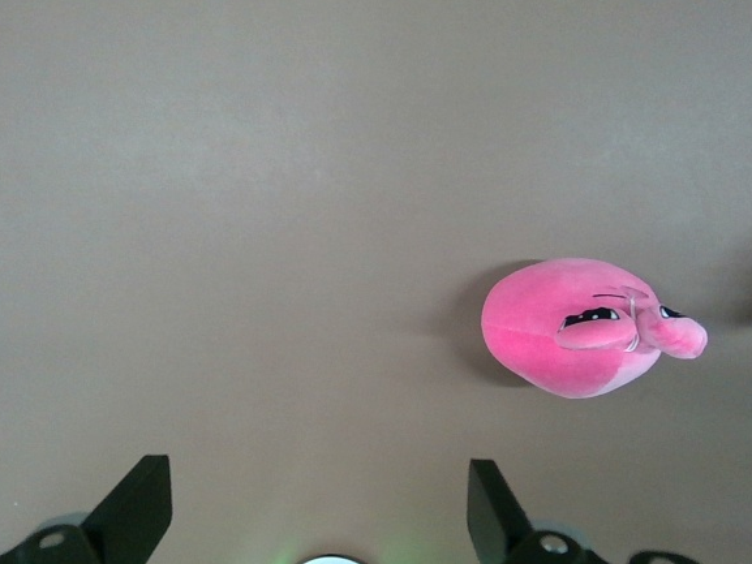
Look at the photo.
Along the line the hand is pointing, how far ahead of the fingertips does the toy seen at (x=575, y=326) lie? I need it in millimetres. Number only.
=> 272
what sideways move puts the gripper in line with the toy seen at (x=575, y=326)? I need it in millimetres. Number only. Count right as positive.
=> 202
